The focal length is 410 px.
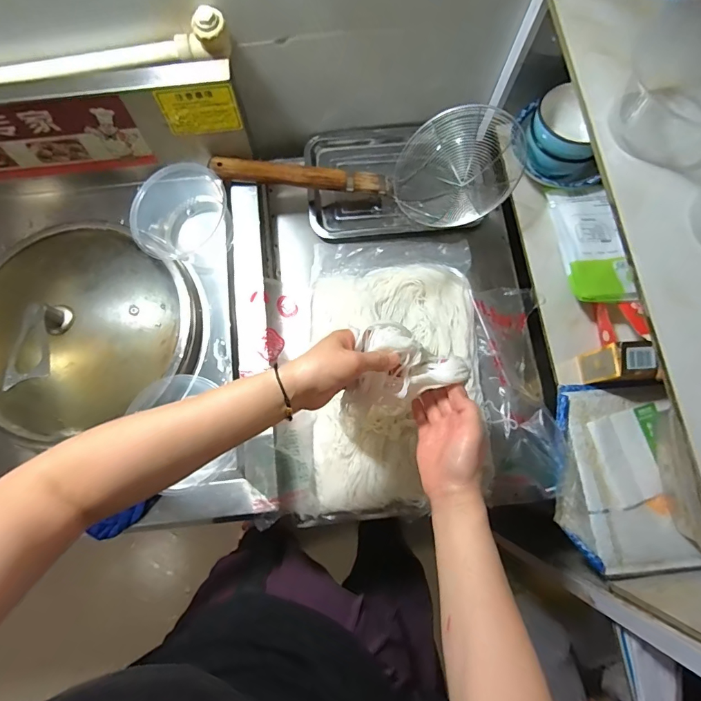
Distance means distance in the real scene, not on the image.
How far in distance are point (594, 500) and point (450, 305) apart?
1.137ft

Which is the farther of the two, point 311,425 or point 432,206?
point 432,206

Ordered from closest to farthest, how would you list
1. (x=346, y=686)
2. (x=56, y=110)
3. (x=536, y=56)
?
(x=346, y=686) < (x=56, y=110) < (x=536, y=56)

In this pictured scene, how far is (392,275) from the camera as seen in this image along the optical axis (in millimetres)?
667

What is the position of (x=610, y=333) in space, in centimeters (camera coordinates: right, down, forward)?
(38.9, -2.7, 62.1)

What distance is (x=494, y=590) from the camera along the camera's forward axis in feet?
1.097

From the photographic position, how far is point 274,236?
71.3 cm

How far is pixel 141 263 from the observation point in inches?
23.03

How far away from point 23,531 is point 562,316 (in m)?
0.705

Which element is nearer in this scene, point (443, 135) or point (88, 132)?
point (88, 132)

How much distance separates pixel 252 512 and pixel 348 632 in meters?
0.190

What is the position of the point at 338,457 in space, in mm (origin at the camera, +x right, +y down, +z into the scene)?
(-17, 153, 593)

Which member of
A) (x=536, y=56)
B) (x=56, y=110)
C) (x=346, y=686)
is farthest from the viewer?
(x=536, y=56)

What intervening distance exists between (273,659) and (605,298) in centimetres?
60.2

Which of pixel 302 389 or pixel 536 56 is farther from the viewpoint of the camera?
pixel 536 56

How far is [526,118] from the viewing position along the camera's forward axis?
2.220ft

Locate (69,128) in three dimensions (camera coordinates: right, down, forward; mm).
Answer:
(-378, -299, 549)

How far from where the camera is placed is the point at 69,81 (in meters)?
0.530

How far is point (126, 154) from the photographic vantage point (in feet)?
1.956

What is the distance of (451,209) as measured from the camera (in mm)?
699

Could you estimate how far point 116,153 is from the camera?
1.951 feet

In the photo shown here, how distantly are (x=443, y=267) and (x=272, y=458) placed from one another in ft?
1.303

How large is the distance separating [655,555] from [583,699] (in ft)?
2.030
